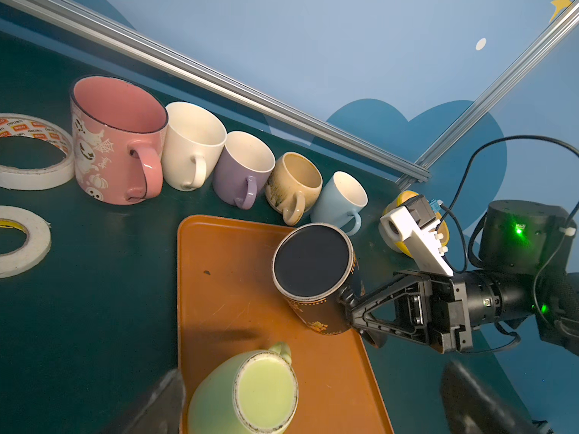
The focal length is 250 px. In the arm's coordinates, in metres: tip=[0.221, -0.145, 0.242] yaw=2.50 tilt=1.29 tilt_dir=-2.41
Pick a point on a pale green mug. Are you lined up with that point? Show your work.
Pale green mug: at (243, 392)
Spot straight below the gripper: below the image
Error right in the image ≈ 0.022 m
Error up in the image ≈ 0.019 m
Image right, in the arm's axes = (cos(yaw), sin(yaw)) = (cos(2.50), sin(2.50)) = (-0.801, 0.598)
Image up, in the arm's axes = (-sin(yaw), cos(yaw)) = (-0.598, -0.801)
Move = error right * image right + error up * image up = 0.022 * (-0.801, 0.598) + 0.019 * (-0.598, -0.801) = (-0.029, -0.002) m
New position = tip + move = (0.221, -0.145) + (-0.029, -0.002) = (0.192, -0.147) m
Distance to move = sqrt((-0.029)^2 + (-0.002)^2) = 0.029 m
Lined up (within 0.02 m)? 0.029 >= 0.02, so no
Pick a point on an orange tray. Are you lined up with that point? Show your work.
Orange tray: at (227, 293)
Spot straight below the gripper: below the image
Error right in the image ≈ 0.018 m
Error up in the image ≈ 0.142 m
Image right, in the arm's axes = (cos(yaw), sin(yaw)) = (cos(2.50), sin(2.50)) = (-0.801, 0.598)
Image up, in the arm's axes = (-sin(yaw), cos(yaw)) = (-0.598, -0.801)
Move = error right * image right + error up * image up = 0.018 * (-0.801, 0.598) + 0.142 * (-0.598, -0.801) = (-0.099, -0.103) m
New position = tip + move = (0.221, -0.145) + (-0.099, -0.103) = (0.122, -0.248) m
Distance to move = sqrt((-0.099)^2 + (-0.103)^2) = 0.143 m
Lined up (within 0.02 m)? 0.143 >= 0.02, so no
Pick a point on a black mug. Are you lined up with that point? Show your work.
Black mug: at (314, 271)
Spot straight below the gripper: below the image
Error right in the image ≈ 0.077 m
Error up in the image ≈ 0.130 m
Image right, in the arm's axes = (cos(yaw), sin(yaw)) = (cos(2.50), sin(2.50)) = (-0.801, 0.598)
Image up, in the arm's axes = (-sin(yaw), cos(yaw)) = (-0.598, -0.801)
Move = error right * image right + error up * image up = 0.077 * (-0.801, 0.598) + 0.130 * (-0.598, -0.801) = (-0.139, -0.058) m
New position = tip + move = (0.221, -0.145) + (-0.139, -0.058) = (0.082, -0.203) m
Distance to move = sqrt((-0.139)^2 + (-0.058)^2) = 0.151 m
Lined up (within 0.02 m)? 0.151 >= 0.02, so no
